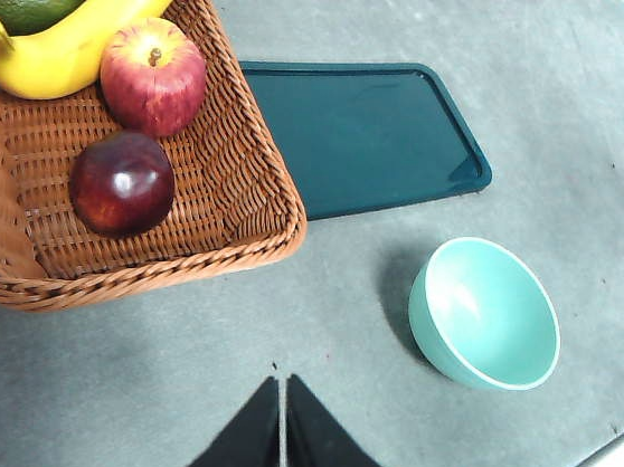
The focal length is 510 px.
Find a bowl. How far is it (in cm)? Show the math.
Position in the image: (482, 315)
Edges: (410, 307), (556, 318)
Span in pixels = sqrt((556 - 410)^2 + (318 - 307)^2) = 146 px
True span ≈ 11.8 cm
Distance = focal length * true span / span in pixels = 510 * 11.8 / 146 = 41.2 cm
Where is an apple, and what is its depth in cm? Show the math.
Position in the image: (152, 75)
Edges: (106, 102), (201, 54)
Span in pixels = sqrt((201 - 106)^2 + (102 - 54)^2) = 106 px
True span ≈ 7.1 cm
Distance = focal length * true span / span in pixels = 510 * 7.1 / 106 = 34.2 cm
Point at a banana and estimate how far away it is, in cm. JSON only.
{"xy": [49, 64], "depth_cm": 31.9}
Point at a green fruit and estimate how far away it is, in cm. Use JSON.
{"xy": [32, 19], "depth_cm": 34.4}
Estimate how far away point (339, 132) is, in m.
0.475
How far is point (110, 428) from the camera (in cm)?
29.7
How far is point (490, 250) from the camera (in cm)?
41.2
